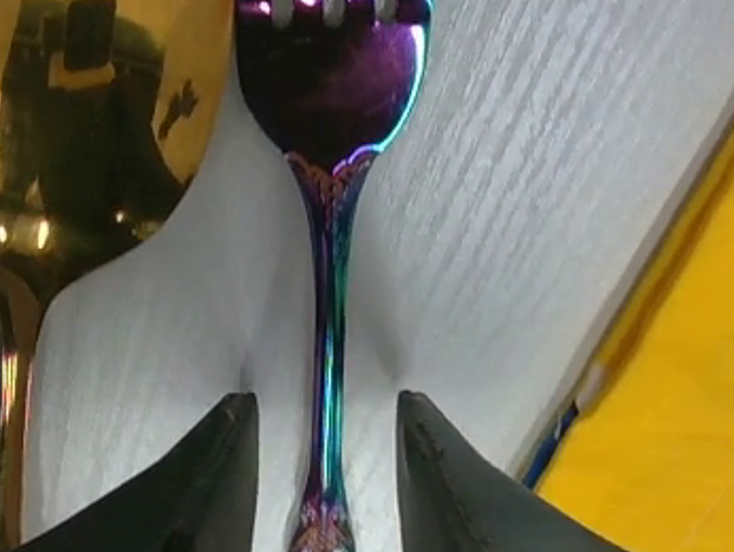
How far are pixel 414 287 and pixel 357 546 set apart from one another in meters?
0.07

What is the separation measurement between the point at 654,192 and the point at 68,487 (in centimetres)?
11.9

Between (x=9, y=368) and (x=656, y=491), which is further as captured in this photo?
(x=656, y=491)

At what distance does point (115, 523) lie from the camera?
85 millimetres

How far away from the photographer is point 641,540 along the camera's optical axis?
0.604ft

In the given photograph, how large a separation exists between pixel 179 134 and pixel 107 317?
0.04 metres

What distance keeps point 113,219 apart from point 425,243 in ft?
0.17

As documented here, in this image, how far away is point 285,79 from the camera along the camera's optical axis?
0.12m

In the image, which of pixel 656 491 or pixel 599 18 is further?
pixel 656 491

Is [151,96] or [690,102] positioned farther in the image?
[690,102]

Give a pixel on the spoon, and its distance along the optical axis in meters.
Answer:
[43,30], 0.099 meters

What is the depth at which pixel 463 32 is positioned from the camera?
118 millimetres

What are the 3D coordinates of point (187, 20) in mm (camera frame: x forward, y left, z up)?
(104, 23, 32)

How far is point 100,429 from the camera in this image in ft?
0.49

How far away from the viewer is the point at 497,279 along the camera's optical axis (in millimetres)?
142

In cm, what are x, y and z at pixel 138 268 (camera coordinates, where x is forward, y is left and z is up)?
(13.2, 3.7, 0.1)

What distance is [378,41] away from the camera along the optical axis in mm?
115

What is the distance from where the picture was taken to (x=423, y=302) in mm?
143
